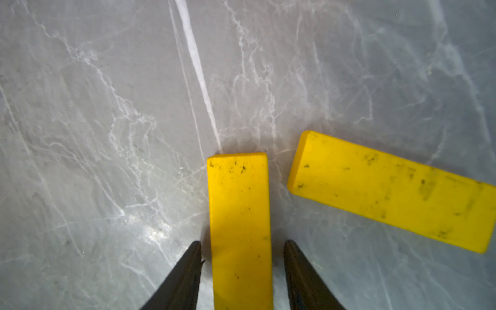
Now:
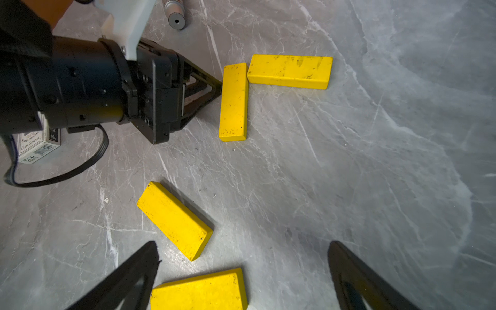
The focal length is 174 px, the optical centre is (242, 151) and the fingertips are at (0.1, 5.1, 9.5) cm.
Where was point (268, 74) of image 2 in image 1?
[346, 203]
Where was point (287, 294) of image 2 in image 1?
out of view
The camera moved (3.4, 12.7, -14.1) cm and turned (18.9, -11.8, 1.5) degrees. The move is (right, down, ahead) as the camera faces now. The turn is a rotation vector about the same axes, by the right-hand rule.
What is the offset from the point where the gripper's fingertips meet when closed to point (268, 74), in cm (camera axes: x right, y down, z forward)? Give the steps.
Same point in image 1: (346, 203)
Lens distortion: small
With the camera's turn undone = (346, 203) rotated by (-18.9, 11.8, -1.5) degrees = (435, 290)
Disparity in y = 290 − 74 = 216 px
Pixels from centre = 290 − 151 = 139 px
Depth = (focal length × move down − pixels from centre × move ahead) ÷ disparity = (174 × 12.7 − 139 × (-14.1)) ÷ 216 = (2209.8 − (-1959.9)) ÷ 216 = 4169.7 ÷ 216 = 19.3 cm
Right of the camera ≈ 2.8 cm
Down from the camera ≈ -8.0 cm
Offset = (right, down, depth) − fingertips = (2.8, -8.0, 19.3) − (0.1, 5.1, 9.5) = (2.7, -13.1, 9.8) cm
If I closed now, would that point be between the fingertips? no
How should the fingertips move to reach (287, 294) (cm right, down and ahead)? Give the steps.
Same point in image 1: out of view, so can't triangulate
Depth ≈ 15.2 cm
Right of the camera ≈ 3.9 cm
Down from the camera ≈ 11.7 cm
Offset = (right, down, depth) − fingertips = (3.9, 11.7, 15.2) − (0.1, 5.1, 9.5) = (3.8, 6.6, 5.7) cm
If I closed now, would that point be between the fingertips? no
